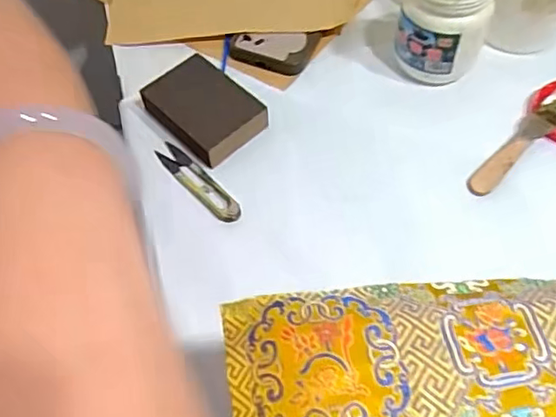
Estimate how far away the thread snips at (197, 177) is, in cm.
47.6
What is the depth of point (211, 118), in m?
0.489
